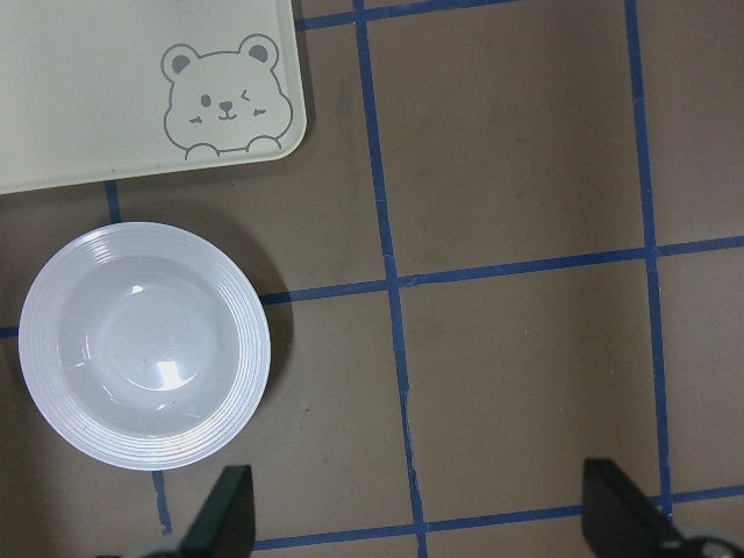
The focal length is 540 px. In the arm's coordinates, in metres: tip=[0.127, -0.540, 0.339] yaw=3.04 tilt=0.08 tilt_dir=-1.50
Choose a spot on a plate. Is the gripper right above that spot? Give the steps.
Plate: pixel (144, 344)
Spot straight below the gripper: (393, 328)
Offset right in the image ≈ -0.230 m
Offset up in the image ≈ -0.010 m
Image right, in the arm's axes = (cos(yaw), sin(yaw)) = (cos(3.04), sin(3.04)) = (-0.995, 0.101)
Image up, in the arm's axes = (-sin(yaw), cos(yaw)) = (-0.101, -0.995)
Move = offset right × image right + offset up × image up = -0.230 × (-0.995, 0.101) + (-0.010) × (-0.101, -0.995) = (0.230, -0.013) m
Target = tip + move = (0.127, -0.540) + (0.230, -0.013) = (0.357, -0.553) m
Length of the move = √(0.230² + (-0.013)²) = 0.230 m
Lined up (within 0.02 m)? 0.230 ≥ 0.02, so no
